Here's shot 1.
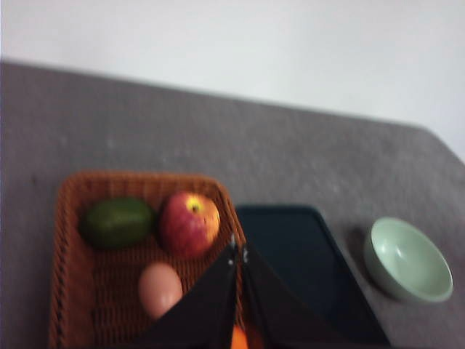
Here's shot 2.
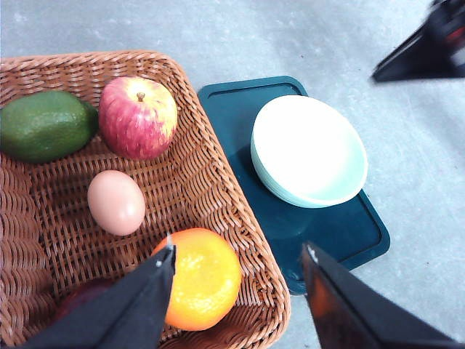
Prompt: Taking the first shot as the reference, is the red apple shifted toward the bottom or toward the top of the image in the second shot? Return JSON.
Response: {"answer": "toward the top"}

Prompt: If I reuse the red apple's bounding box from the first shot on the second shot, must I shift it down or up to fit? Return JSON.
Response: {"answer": "up"}

